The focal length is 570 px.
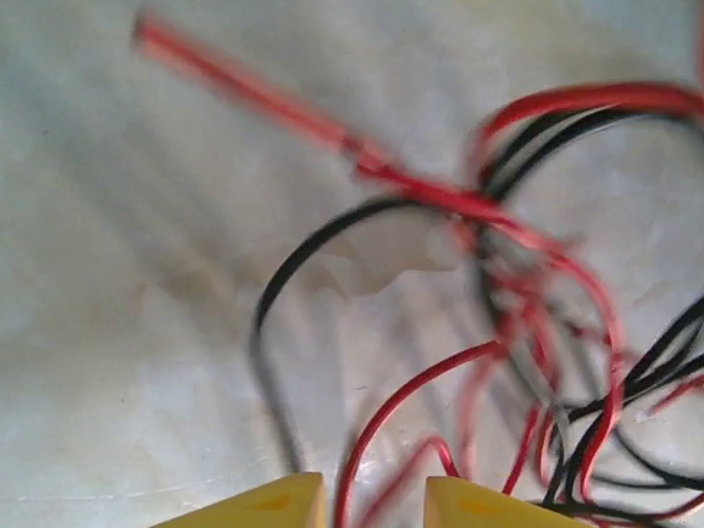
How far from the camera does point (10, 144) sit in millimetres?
117

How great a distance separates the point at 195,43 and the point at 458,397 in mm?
118

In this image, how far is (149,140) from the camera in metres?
0.13

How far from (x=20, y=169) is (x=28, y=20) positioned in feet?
0.10

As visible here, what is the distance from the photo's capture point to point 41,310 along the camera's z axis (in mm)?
121

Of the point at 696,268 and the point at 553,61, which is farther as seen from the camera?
the point at 696,268

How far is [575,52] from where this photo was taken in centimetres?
17.9

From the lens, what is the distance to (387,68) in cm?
15.2

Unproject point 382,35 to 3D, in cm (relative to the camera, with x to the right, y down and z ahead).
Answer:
(0.8, -5.9, 15.0)

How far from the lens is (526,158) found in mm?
173

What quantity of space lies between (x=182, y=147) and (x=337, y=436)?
3.29 inches

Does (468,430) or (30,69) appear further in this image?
(468,430)

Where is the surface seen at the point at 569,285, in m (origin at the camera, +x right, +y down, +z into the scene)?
(0.072, 0.007, 0.185)

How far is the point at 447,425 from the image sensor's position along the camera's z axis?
0.548ft

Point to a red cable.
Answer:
(343, 502)

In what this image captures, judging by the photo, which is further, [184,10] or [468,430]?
[468,430]

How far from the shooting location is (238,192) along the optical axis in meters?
0.14
